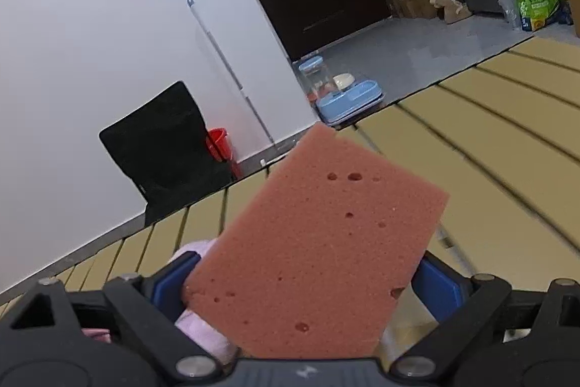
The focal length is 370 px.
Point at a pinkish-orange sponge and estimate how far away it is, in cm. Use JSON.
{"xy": [317, 248], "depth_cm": 12.3}
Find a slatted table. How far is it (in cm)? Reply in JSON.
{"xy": [559, 158], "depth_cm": 23.1}
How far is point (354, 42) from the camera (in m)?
3.390
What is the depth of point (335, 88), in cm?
171.4
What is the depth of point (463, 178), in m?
0.271
